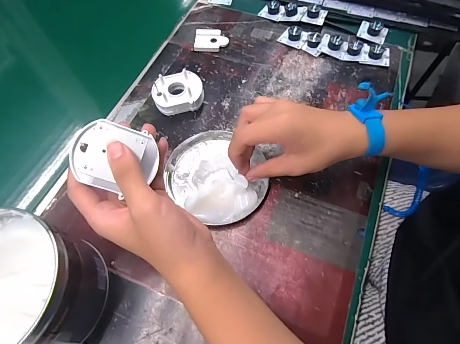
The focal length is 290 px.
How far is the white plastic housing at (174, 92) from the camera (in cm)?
42.1
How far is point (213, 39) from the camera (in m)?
0.48
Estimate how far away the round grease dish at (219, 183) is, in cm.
36.6
